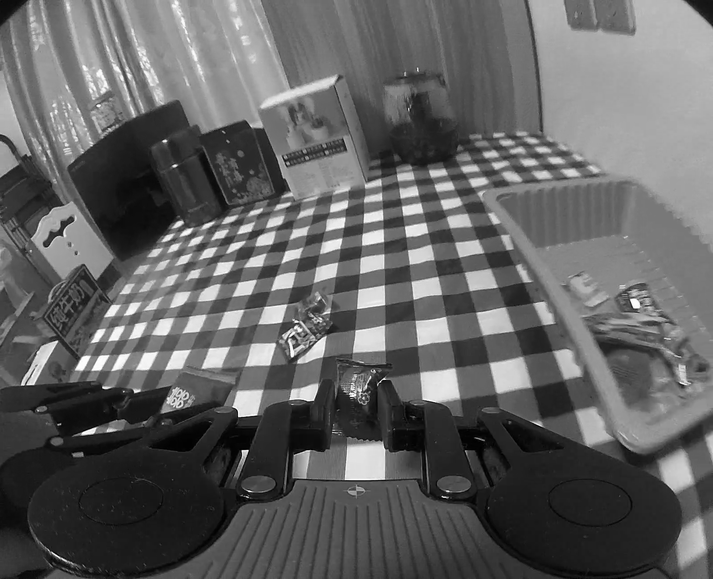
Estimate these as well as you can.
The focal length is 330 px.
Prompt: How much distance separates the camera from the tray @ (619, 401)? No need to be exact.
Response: 13 cm.

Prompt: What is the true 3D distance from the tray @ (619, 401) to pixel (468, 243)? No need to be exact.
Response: 26 cm.

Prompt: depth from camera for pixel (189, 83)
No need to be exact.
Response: 117 cm.

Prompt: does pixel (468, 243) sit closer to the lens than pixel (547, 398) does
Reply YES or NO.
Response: NO.

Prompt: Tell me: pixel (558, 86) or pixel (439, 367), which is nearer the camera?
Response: Pixel (439, 367).

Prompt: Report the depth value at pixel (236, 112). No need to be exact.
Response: 129 cm.

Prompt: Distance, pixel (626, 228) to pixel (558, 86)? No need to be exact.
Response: 37 cm.

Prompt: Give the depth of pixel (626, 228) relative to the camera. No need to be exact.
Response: 29 cm.

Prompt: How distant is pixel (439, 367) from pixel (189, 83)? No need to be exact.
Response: 167 cm.

